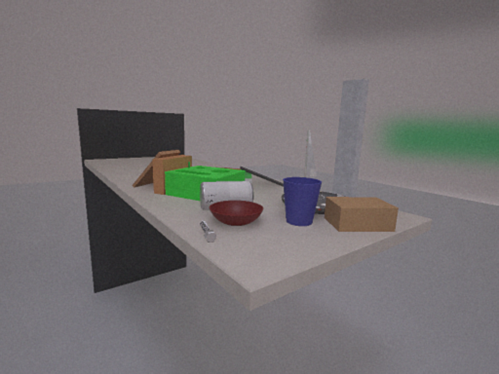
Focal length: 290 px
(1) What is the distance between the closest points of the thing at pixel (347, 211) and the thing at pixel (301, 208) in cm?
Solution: about 2.9 centimetres
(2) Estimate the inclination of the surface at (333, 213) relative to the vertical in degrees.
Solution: about 0 deg
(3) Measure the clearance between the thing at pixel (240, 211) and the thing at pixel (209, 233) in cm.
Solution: about 2.2 centimetres
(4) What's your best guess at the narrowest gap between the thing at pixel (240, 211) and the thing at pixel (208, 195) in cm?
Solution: about 1.1 centimetres
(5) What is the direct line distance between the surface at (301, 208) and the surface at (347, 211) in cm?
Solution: about 8.8 centimetres
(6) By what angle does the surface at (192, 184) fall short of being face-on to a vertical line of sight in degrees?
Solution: about 90 deg
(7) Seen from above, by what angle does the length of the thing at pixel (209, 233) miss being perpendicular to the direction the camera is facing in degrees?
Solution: about 70 deg
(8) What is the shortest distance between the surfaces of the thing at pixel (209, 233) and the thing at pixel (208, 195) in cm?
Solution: about 9.3 centimetres
